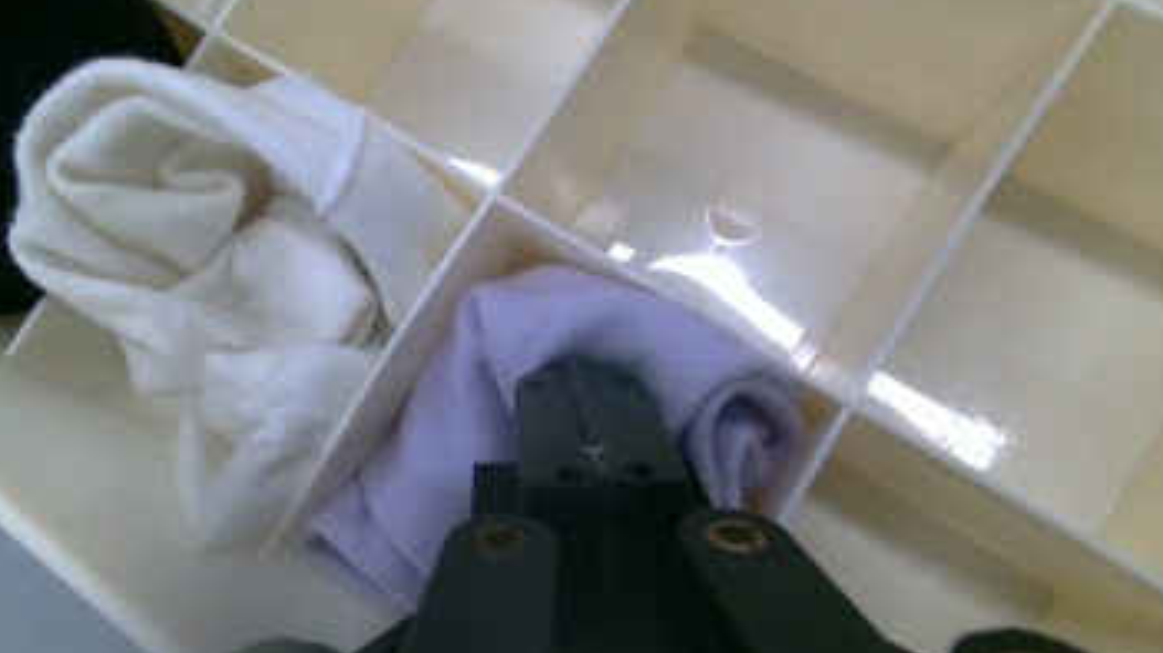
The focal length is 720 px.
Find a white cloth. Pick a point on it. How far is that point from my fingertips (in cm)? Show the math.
Where the fingertips would meet: pixel (566, 422), depth ~ 11.2 cm
White cloth: pixel (233, 223), depth ~ 11.6 cm
Forward = object depth - fingertip depth = 11.6 - 11.2 = 0.4 cm
Right of the fingertips ~ -5.3 cm
Down from the fingertips ~ -3.2 cm
Distance = sqrt(forward**2 + right**2 + down**2) = sqrt(0.4**2 + (-5.3)**2 + (-3.2)**2) = 6.2 cm
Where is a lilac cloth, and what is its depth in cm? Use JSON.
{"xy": [548, 316], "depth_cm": 9.4}
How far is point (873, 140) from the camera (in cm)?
14.0
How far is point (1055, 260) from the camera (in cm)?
13.2
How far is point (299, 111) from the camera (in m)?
0.102
